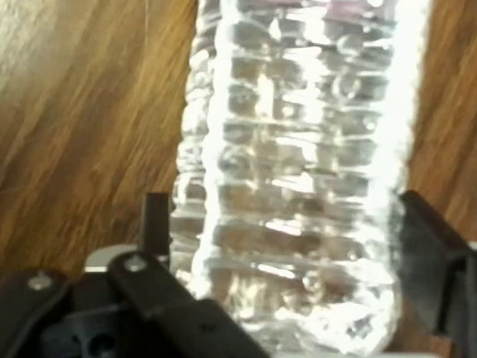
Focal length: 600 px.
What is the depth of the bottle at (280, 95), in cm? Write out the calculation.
True span ≈ 5.6 cm
Edges: (187, 85), (415, 110)
Span in pixels = √((415 - 187)² + (110 - 85)²) = 229 px
Distance = focal length · true span / span in pixels = 600 · 5.6 / 229 = 14.7 cm
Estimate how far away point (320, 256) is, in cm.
13.7
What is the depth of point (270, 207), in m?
0.138
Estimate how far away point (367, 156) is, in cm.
13.9
